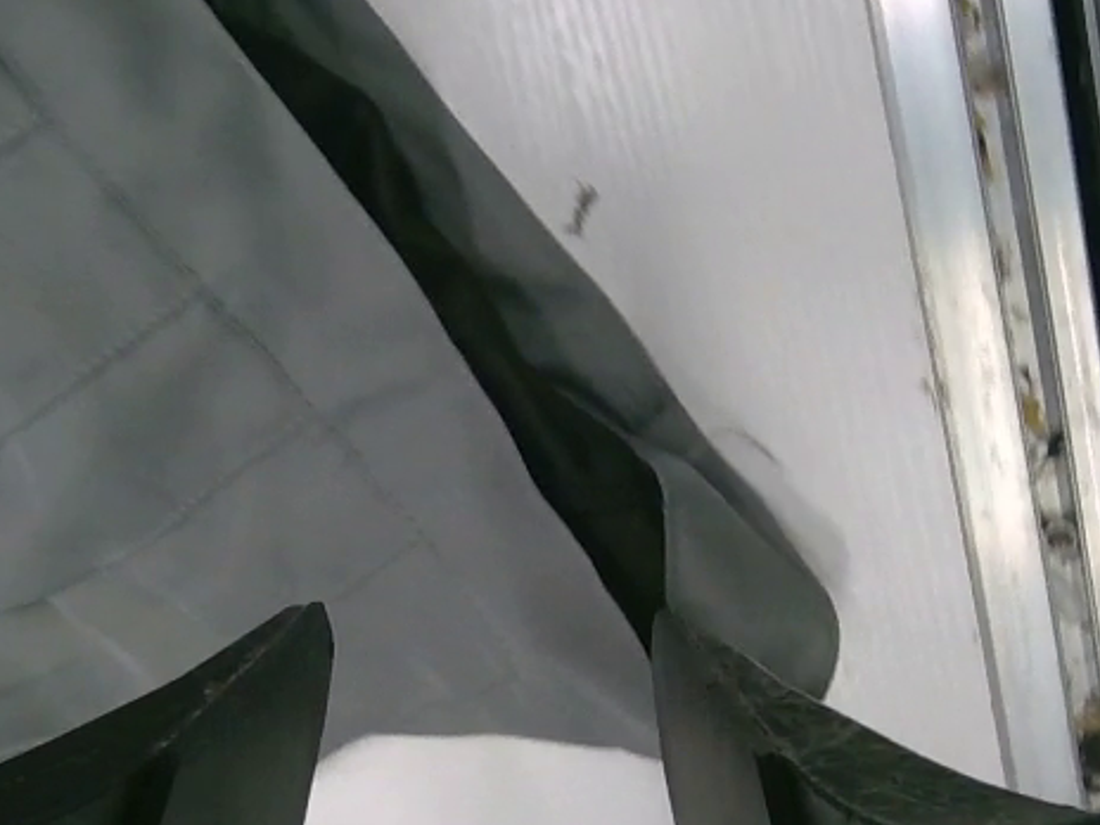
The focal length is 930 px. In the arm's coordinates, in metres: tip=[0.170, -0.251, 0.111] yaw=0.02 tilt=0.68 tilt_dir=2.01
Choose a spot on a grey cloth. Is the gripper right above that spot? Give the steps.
Grey cloth: pixel (114, 392)
Where the gripper would land: (581, 529)
Gap right in the image ≈ -0.105 m
Gap up in the image ≈ 0.028 m
Image right, in the arm's axes = (cos(yaw), sin(yaw)) = (cos(0.02), sin(0.02)) = (1.000, 0.020)
Image up, in the arm's axes = (-sin(yaw), cos(yaw)) = (-0.020, 1.000)
Move = gap right × image right + gap up × image up = -0.105 × (1.000, 0.020) + 0.028 × (-0.020, 1.000) = (-0.106, 0.026) m
Goal = tip + move = (0.170, -0.251) + (-0.106, 0.026) = (0.064, -0.225) m
Distance to move = √((-0.106)² + 0.026²) = 0.109 m
Lined up (within 0.02 m)? 0.109 ≥ 0.02, so no
